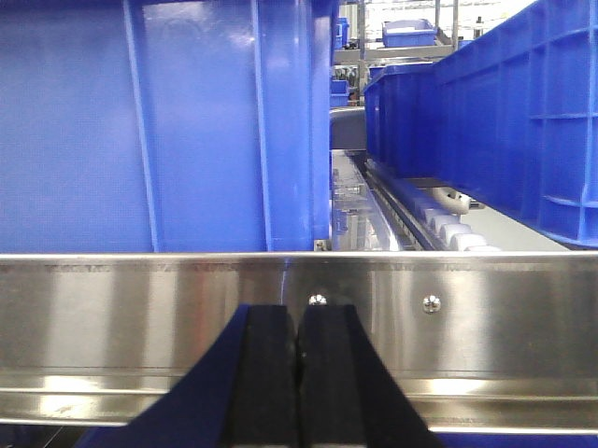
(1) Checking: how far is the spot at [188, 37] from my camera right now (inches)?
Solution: 9.8 inches
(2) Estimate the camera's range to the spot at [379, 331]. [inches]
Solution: 9.7 inches
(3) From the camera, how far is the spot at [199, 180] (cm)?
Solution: 26.2 centimeters
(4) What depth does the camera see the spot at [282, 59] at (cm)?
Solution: 24.5 centimeters
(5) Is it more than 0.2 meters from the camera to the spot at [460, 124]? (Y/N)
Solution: Y
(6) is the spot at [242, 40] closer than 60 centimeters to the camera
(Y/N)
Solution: Y
